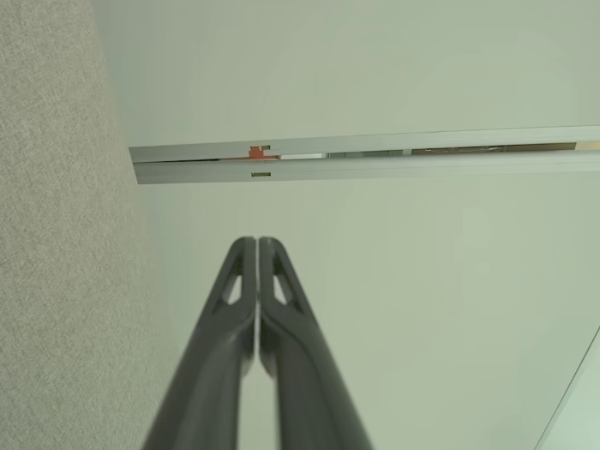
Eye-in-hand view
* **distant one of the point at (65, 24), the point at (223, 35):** The point at (223, 35).
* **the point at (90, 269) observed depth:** 12 in.
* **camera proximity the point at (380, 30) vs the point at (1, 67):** The point at (1, 67).
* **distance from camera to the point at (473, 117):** 29 in.
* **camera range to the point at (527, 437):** 50 in.
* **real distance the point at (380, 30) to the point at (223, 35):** 9 in.
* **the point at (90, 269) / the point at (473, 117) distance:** 26 in.
